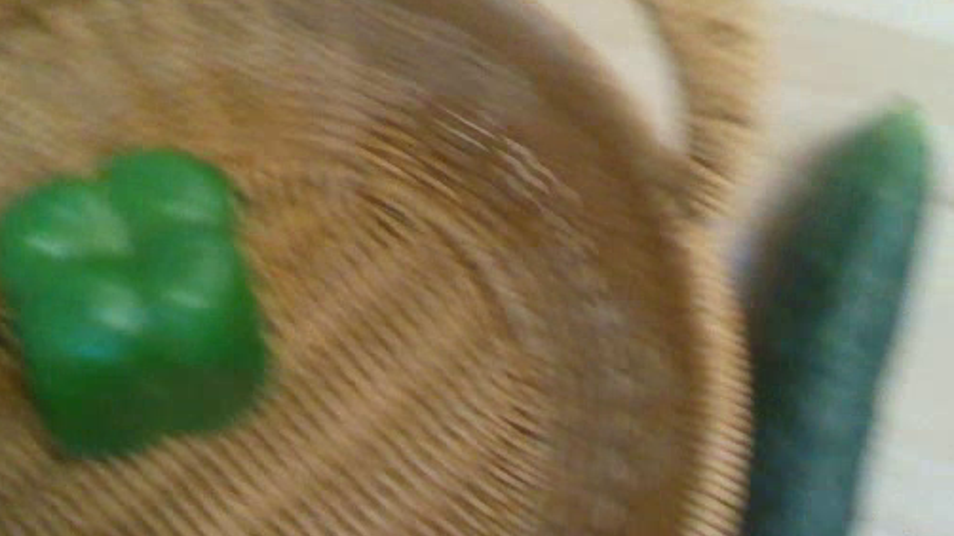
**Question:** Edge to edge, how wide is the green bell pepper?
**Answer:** 2.3 in

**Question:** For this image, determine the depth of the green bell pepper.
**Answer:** 10.4 in

